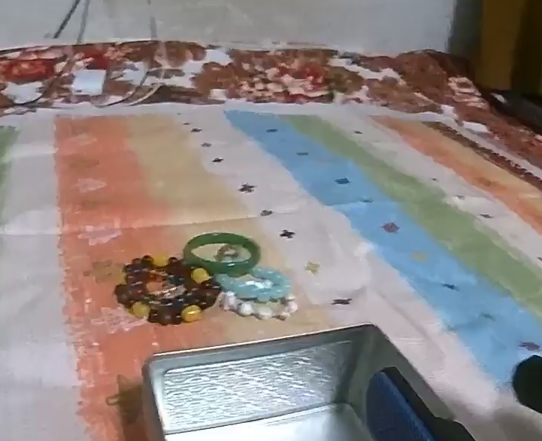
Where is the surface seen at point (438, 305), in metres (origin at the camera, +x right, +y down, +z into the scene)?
(0.162, 0.078, 0.417)

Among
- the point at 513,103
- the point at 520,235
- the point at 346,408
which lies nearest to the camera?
the point at 346,408

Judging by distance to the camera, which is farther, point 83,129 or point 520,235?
point 83,129

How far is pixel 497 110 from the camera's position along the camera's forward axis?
4.005ft

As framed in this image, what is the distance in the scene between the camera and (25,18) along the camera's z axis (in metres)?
0.946

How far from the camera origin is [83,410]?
25.3cm

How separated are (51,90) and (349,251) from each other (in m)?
0.743

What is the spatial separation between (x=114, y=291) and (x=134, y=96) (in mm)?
638

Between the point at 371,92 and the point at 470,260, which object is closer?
the point at 470,260

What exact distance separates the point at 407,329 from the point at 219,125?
545 mm

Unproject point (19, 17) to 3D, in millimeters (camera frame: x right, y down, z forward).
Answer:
(-593, -516, 938)

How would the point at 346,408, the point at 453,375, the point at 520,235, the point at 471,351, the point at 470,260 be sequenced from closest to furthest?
the point at 346,408, the point at 453,375, the point at 471,351, the point at 470,260, the point at 520,235

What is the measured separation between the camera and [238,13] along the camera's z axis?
1.165 meters

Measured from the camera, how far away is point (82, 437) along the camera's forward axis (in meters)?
0.234

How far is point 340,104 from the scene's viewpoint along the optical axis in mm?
1063

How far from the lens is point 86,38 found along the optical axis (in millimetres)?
1036

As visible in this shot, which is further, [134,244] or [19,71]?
[19,71]

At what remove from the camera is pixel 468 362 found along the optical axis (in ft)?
1.135

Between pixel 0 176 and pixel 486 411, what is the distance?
0.603 meters

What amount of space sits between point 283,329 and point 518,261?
13.75 inches

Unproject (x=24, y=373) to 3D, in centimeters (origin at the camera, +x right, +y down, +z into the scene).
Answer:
(-16.3, 10.4, 26.7)

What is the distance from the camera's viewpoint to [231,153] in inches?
27.33

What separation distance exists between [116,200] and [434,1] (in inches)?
52.47
